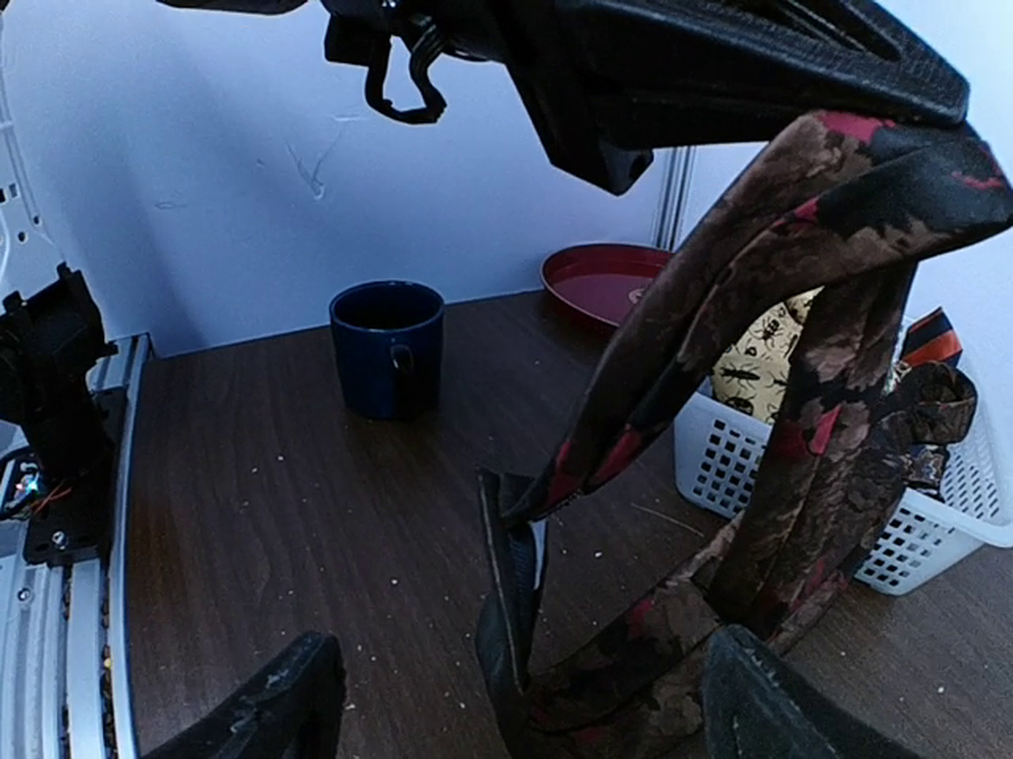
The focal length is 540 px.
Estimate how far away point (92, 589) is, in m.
0.24
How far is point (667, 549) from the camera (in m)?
0.33
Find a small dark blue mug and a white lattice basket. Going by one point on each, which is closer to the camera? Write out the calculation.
Small dark blue mug: pixel (382, 347), depth: about 36.7 cm
White lattice basket: pixel (929, 533), depth: about 23.6 cm
Compare the depths: 23.6 < 36.7
Closer: white lattice basket
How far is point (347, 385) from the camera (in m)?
0.41
